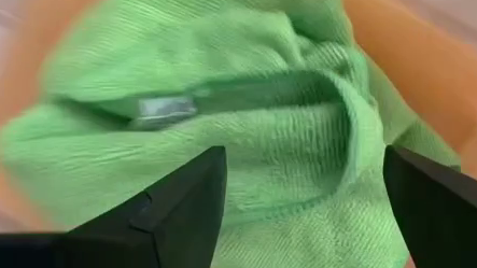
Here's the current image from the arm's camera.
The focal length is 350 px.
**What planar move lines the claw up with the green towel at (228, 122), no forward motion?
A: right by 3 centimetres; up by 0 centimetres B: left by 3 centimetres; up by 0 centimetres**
B

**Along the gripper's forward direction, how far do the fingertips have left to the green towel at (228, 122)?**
3 centimetres

